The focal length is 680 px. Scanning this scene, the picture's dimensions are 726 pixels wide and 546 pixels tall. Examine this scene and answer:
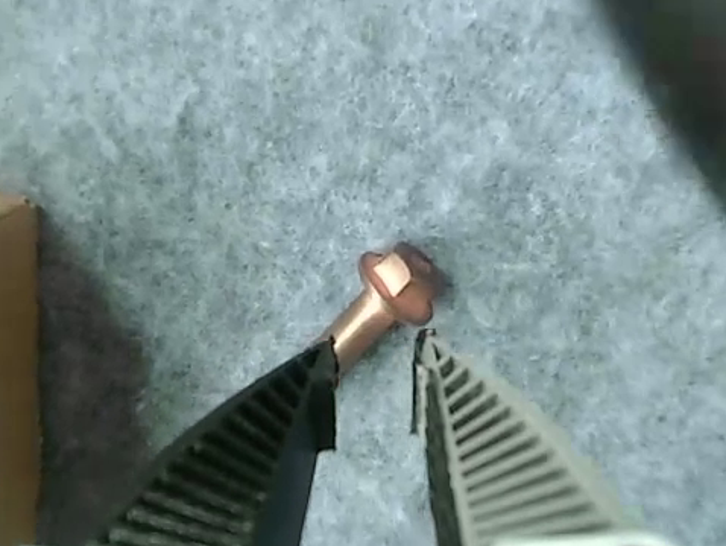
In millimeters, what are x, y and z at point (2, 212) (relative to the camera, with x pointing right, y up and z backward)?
(-77, 13, -148)

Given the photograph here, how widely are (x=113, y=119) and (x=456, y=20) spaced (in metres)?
0.08

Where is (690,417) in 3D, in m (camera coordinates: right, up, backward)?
(0.079, -0.035, -0.165)

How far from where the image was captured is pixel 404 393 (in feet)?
0.56

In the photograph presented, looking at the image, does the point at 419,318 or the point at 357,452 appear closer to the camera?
the point at 419,318

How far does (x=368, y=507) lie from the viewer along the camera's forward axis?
183 mm

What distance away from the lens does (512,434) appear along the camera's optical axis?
0.326 feet

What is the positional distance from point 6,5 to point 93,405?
96mm

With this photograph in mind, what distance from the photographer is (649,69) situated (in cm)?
13.7

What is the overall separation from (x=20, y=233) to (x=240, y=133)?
0.06m

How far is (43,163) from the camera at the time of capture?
15.6 cm

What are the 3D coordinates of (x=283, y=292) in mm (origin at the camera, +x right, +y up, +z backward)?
(-19, -5, -162)

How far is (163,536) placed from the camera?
0.09 meters

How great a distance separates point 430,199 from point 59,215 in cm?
8.6

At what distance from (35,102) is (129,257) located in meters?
0.04

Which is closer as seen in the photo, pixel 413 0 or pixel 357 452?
pixel 413 0

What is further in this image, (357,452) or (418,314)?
(357,452)

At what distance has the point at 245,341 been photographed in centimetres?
16.8

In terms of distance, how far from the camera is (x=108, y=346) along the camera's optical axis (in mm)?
171

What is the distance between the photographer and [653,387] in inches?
6.42

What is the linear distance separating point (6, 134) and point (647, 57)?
13.8cm
